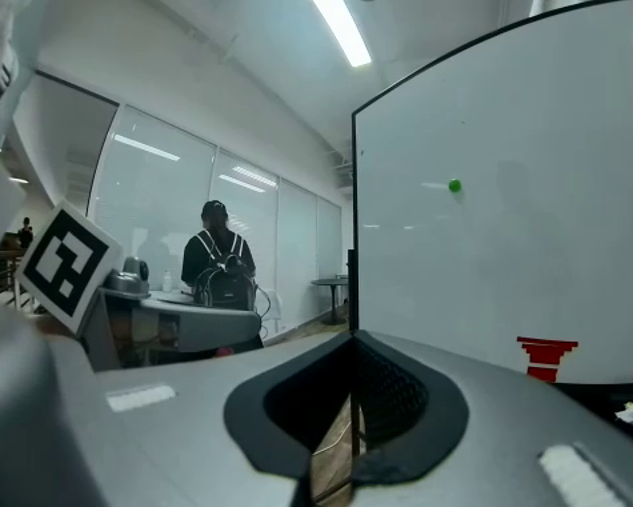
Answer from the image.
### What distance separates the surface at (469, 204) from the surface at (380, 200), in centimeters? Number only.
30

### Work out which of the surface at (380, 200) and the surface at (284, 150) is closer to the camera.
surface at (380, 200)

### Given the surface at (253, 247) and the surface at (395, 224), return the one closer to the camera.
surface at (395, 224)

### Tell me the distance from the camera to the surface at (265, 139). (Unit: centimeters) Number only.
272

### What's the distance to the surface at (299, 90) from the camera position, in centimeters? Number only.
233

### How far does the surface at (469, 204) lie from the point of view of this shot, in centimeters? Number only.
39

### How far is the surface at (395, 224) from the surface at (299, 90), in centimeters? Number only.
285

